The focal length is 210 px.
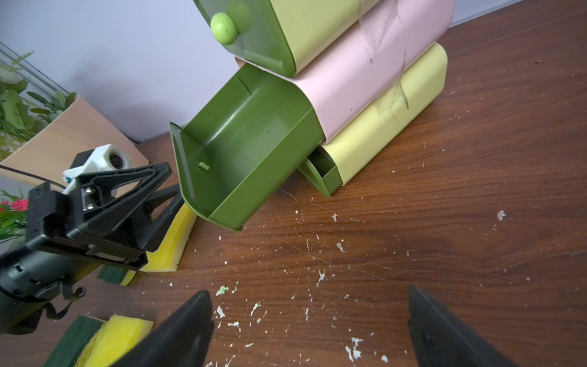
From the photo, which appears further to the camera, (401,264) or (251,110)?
(251,110)

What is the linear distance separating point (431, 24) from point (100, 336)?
567mm

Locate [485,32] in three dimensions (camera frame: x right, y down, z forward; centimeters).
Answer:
(32.9, -25.2, 36.7)

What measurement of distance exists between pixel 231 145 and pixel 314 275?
0.692 feet

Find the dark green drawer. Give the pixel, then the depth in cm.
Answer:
(251,140), 29.5 cm

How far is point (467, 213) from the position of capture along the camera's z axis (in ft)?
0.721

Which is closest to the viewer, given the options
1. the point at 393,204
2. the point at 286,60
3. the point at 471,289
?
the point at 286,60

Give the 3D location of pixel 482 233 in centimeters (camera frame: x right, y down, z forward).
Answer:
(18.1, 4.7, 20.5)

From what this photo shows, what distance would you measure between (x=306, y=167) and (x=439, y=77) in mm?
209

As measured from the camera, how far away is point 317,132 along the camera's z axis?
8.08 inches

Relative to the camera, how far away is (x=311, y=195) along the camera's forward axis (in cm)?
31.6

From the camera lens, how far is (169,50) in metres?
0.482

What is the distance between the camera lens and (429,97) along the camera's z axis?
0.925 feet

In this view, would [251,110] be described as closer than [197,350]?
No

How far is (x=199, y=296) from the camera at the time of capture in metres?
0.084

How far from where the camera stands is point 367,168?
304 mm

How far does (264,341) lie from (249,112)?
0.298m

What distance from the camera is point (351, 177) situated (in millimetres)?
304
